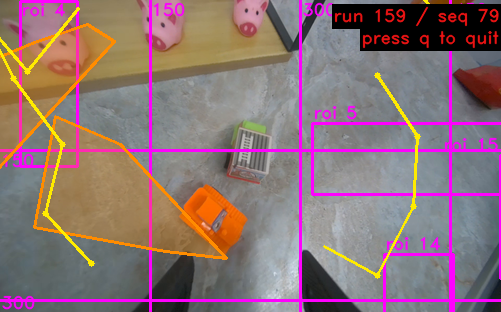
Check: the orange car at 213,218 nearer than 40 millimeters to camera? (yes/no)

No.

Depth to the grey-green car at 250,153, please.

122 millimeters.

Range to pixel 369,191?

182 millimeters.

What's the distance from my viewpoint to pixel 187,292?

83 millimeters.

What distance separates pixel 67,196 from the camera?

121 millimeters.

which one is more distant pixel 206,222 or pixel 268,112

Pixel 268,112.

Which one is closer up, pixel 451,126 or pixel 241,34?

Pixel 241,34.

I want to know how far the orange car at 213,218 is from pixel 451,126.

349 millimeters.

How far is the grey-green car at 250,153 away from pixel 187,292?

81 millimeters.

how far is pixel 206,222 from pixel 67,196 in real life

102 millimeters.

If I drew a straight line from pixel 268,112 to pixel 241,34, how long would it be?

87 millimeters.

